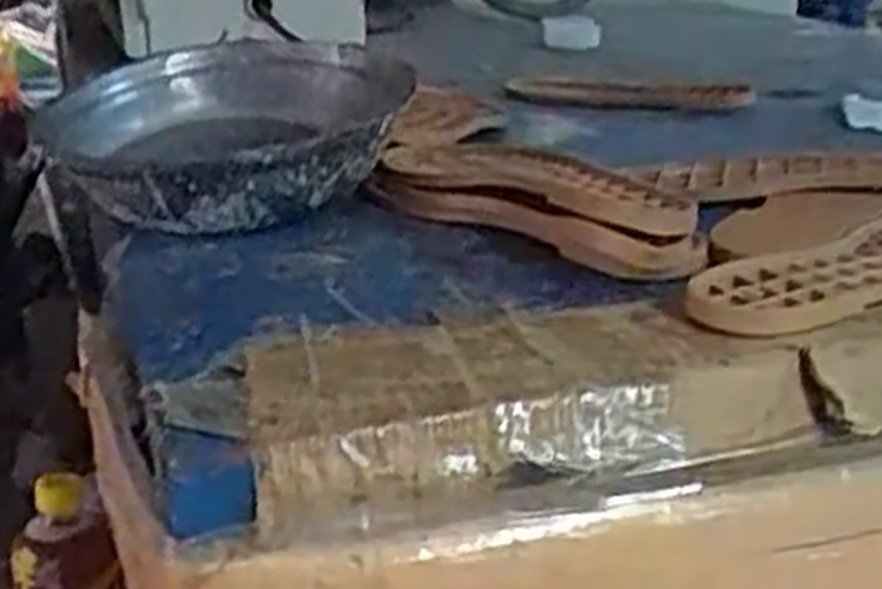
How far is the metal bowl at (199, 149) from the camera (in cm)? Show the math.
Edges: (30, 137), (416, 81)
Actual size ~ 23.7 cm
Size in pixels = sqrt((416 - 30)**2 + (137 - 81)**2) = 390 px
Focal length ~ 1250 px
Distance from the camera = focal length * actual size / size in pixels = 1250 * 23.7 / 390 = 76.0 cm
